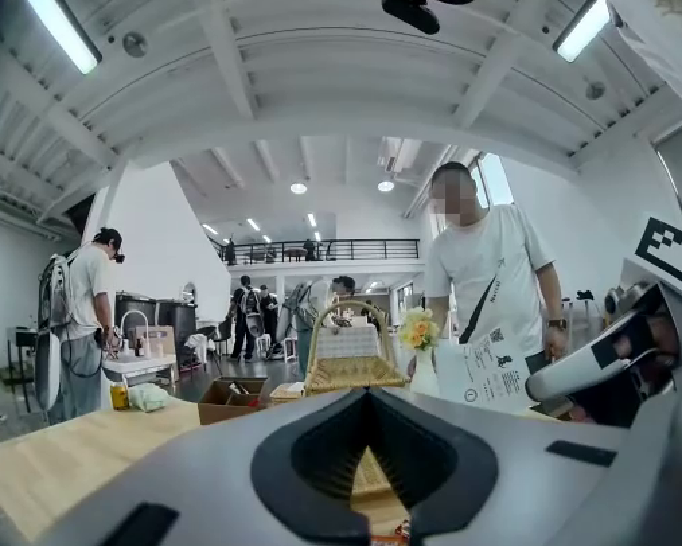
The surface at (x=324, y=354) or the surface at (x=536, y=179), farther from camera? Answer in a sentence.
For the surface at (x=324, y=354) versus the surface at (x=536, y=179), the deeper object is the surface at (x=536, y=179).
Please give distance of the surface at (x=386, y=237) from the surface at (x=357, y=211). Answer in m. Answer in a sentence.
The Euclidean distance from the surface at (x=386, y=237) to the surface at (x=357, y=211) measures 1.26 m.
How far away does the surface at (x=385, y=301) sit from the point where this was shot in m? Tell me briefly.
The surface at (x=385, y=301) sits 6.69 m from the camera.
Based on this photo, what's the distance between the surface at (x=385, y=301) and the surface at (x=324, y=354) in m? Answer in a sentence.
As the crow flies, the surface at (x=385, y=301) to the surface at (x=324, y=354) is 5.06 m.
